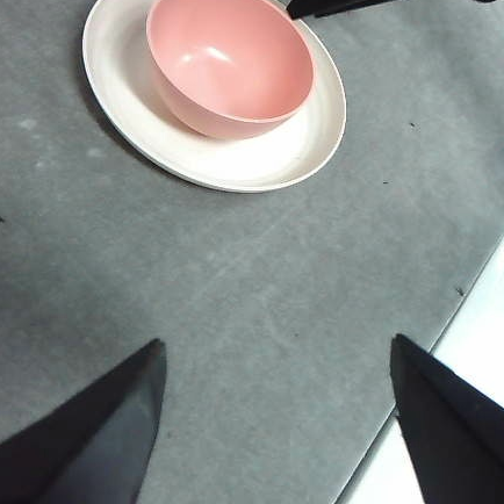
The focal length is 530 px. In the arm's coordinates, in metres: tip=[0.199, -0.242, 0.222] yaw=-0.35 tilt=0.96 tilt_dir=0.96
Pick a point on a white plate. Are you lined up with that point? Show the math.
White plate: at (273, 160)
Going straight down, the gripper lands at: (155, 469)
Error right in the image ~ 0.060 m
Error up in the image ~ 0.211 m
Image right, in the arm's axes = (cos(yaw), sin(yaw)) = (cos(-0.35), sin(-0.35)) = (0.939, -0.343)
Image up, in the arm's axes = (-sin(yaw), cos(yaw)) = (0.343, 0.939)
Move = error right * image right + error up * image up = 0.060 * (0.939, -0.343) + 0.211 * (0.343, 0.939) = (0.129, 0.178) m
Target = tip + move = (0.199, -0.242) + (0.129, 0.178) = (0.328, -0.064) m
Distance to move = sqrt(0.129**2 + 0.178**2) = 0.220 m
Lined up (within 0.02 m)? 0.220 >= 0.02, so no
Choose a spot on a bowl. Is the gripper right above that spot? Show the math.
Bowl: at (231, 56)
Going straight down, the gripper lands at: (155, 469)
Error right in the image ~ 0.020 m
Error up in the image ~ 0.295 m
Image right, in the arm's axes = (cos(yaw), sin(yaw)) = (cos(-0.35), sin(-0.35)) = (0.939, -0.343)
Image up, in the arm's axes = (-sin(yaw), cos(yaw)) = (0.343, 0.939)
Move = error right * image right + error up * image up = 0.020 * (0.939, -0.343) + 0.295 * (0.343, 0.939) = (0.120, 0.270) m
Target = tip + move = (0.199, -0.242) + (0.120, 0.270) = (0.319, 0.028) m
Distance to move = sqrt(0.120**2 + 0.270**2) = 0.295 m
Lined up (within 0.02 m)? 0.295 >= 0.02, so no
